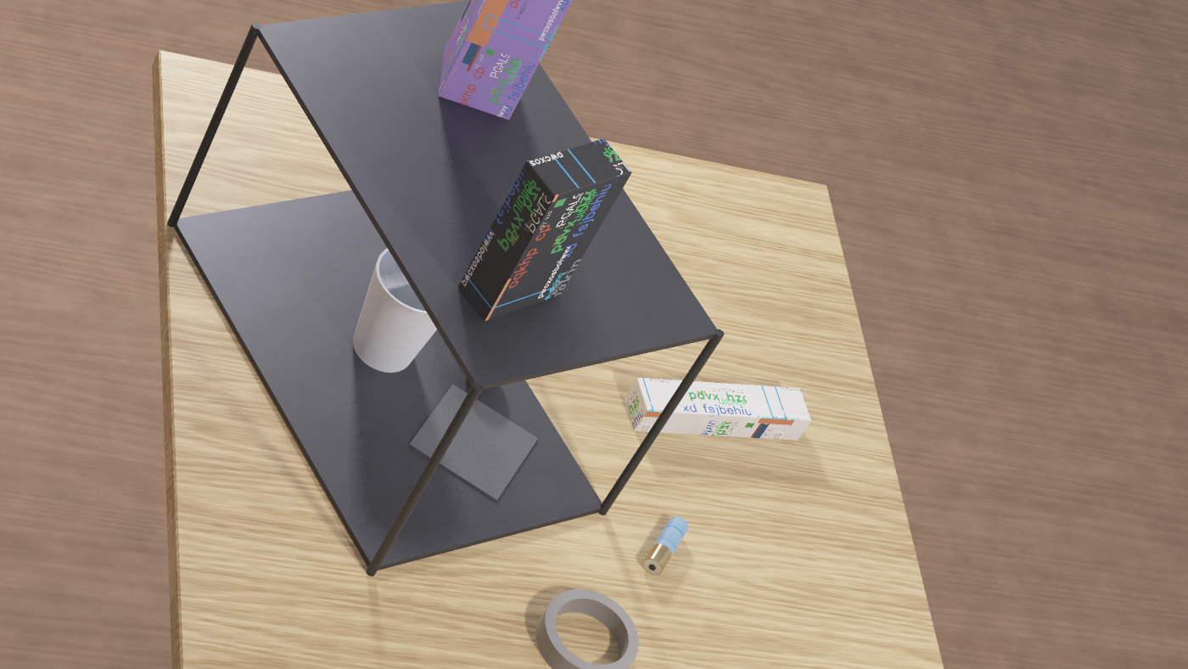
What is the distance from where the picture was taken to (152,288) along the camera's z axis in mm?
3865

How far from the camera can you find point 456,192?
2.615m

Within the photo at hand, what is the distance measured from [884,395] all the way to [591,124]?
0.637m

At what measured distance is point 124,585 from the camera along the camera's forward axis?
3.524 metres

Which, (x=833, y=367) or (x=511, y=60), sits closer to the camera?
(x=511, y=60)

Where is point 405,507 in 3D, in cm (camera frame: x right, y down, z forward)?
(-17.4, 15.9, 258.3)

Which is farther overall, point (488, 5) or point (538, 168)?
point (488, 5)

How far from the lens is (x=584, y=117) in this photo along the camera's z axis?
4460 mm

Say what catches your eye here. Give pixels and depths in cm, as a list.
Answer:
- box (720,409): 293.7 cm

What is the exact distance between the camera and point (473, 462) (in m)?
2.788

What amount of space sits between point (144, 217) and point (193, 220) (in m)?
1.114

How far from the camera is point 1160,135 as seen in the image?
506.0cm

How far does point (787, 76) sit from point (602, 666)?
2.229 metres

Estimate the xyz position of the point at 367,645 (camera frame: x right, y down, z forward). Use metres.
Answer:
(-0.210, 0.289, 2.602)

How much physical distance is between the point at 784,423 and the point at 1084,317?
177.3 centimetres

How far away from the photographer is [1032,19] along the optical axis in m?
5.137

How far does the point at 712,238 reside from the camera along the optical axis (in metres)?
3.164

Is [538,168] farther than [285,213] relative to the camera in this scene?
No
